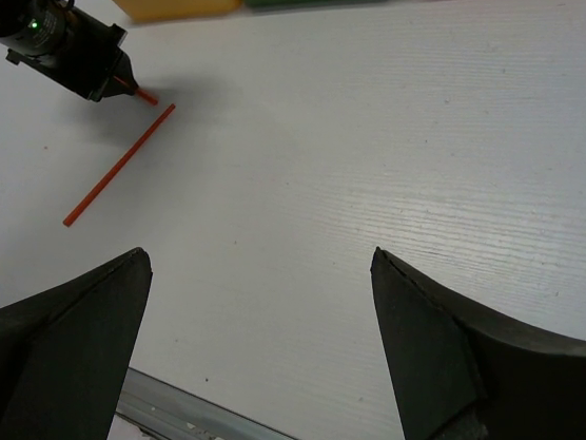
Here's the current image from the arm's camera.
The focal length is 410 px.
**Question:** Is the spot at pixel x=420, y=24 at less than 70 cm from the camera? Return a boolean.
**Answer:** true

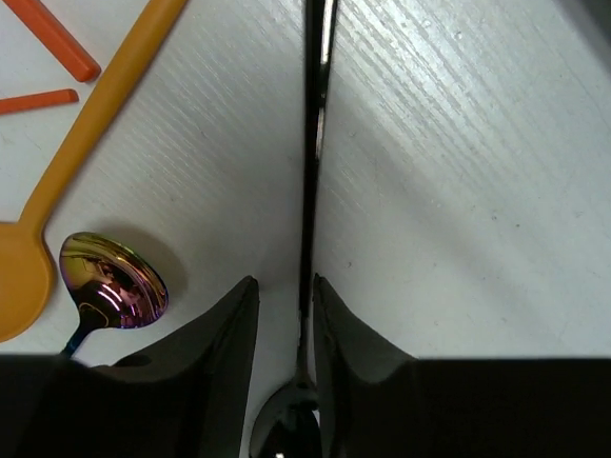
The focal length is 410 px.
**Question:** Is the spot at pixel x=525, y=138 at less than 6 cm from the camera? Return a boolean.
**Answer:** false

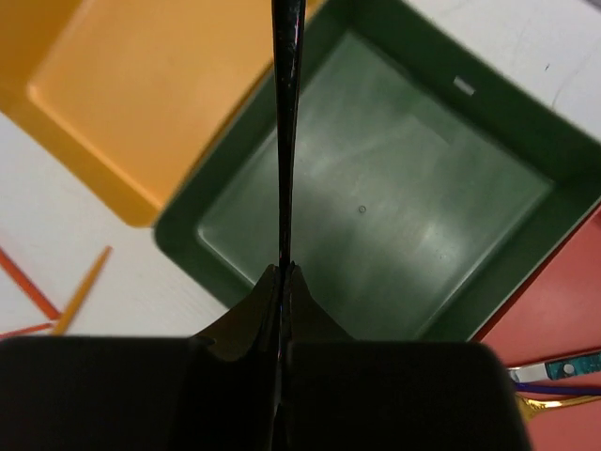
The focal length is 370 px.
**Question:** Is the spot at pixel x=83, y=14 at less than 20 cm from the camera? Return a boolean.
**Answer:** false

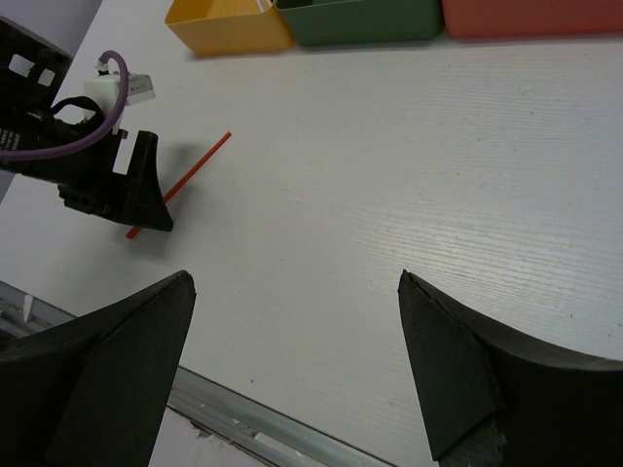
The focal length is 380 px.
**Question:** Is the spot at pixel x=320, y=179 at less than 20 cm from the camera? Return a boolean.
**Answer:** false

